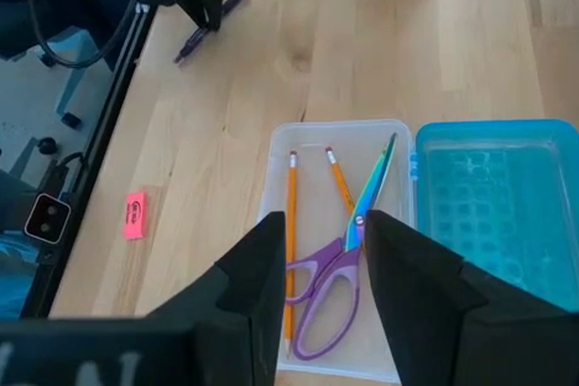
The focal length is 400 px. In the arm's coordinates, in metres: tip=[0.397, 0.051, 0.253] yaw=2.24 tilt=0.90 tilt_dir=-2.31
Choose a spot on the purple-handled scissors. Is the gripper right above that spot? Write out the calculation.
Purple-handled scissors: pixel (333, 262)
Spot straight below the gripper: (369, 337)
Gap right in the picture ≈ -0.024 m
Gap up in the picture ≈ 0.060 m
Picture right, in the arm's axes = (cos(yaw), sin(yaw)) = (cos(2.24), sin(2.24)) = (-0.620, 0.784)
Picture up, in the arm's axes = (-sin(yaw), cos(yaw)) = (-0.784, -0.620)
Move = gap right × picture right + gap up × picture up = -0.024 × (-0.620, 0.784) + 0.060 × (-0.784, -0.620) = (-0.032, -0.056) m
Target = tip + move = (0.397, 0.051) + (-0.032, -0.056) = (0.365, -0.005) m
Length of the move = √((-0.032)² + (-0.056)²) = 0.064 m
Lined up (within 0.02 m)? 0.064 ≥ 0.02, so no
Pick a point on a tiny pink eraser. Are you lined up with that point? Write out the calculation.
Tiny pink eraser: pixel (137, 198)
Spot straight below the gripper: (369, 337)
Gap right in the picture ≈ -0.228 m
Gap up in the picture ≈ 0.141 m
Picture right, in the arm's axes = (cos(yaw), sin(yaw)) = (cos(2.24), sin(2.24)) = (-0.620, 0.784)
Picture up, in the arm's axes = (-sin(yaw), cos(yaw)) = (-0.784, -0.620)
Move = gap right × picture right + gap up × picture up = -0.228 × (-0.620, 0.784) + 0.141 × (-0.784, -0.620) = (0.031, -0.266) m
Target = tip + move = (0.397, 0.051) + (0.031, -0.266) = (0.428, -0.215) m
Length of the move = √(0.031² + (-0.266)²) = 0.268 m
Lined up (within 0.02 m)? 0.268 ≥ 0.02, so no
